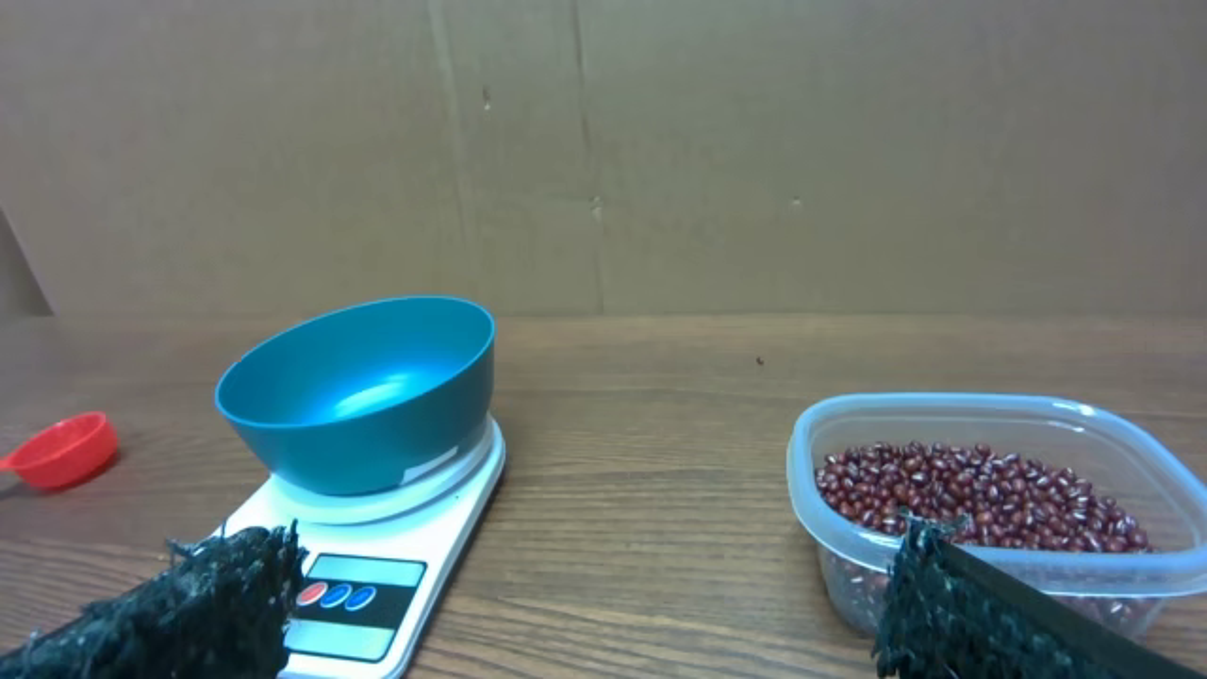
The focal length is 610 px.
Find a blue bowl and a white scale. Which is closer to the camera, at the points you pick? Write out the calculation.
Blue bowl: at (353, 397), depth ≈ 44.1 cm
White scale: at (387, 538), depth ≈ 34.1 cm
Compare the depths: 34.1 < 44.1
Answer: white scale
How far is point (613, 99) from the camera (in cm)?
56.4
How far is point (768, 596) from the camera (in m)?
0.307
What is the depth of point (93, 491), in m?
0.454
